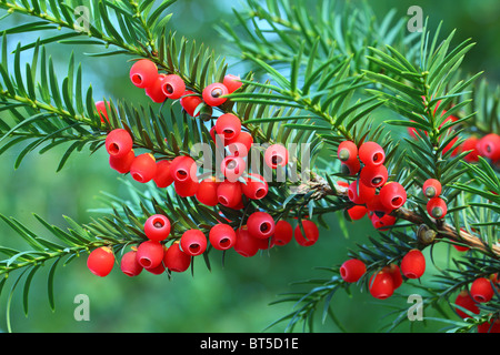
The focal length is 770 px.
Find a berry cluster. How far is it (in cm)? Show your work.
Position in the image: (198, 244)
Endpoints: (87, 262), (316, 226)
Apparent size = √((316 − 87)² + (262 − 226)²) = 232 px
Actual size ≈ 8.3 cm
Distance from the camera = focal length × actual size ÷ apparent size = 770 × 8.3 ÷ 232 = 27.5 cm
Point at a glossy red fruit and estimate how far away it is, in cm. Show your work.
Position in the image: (101, 261)
Endpoints: (95, 274), (108, 246)
Apparent size = √((108 − 95)² + (274 − 246)²) = 31 px
Actual size ≈ 1.1 cm
Distance from the camera = focal length × actual size ÷ apparent size = 770 × 1.1 ÷ 31 = 27.3 cm
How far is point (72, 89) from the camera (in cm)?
27.3
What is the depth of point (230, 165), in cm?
25.7
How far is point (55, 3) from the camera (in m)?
0.266
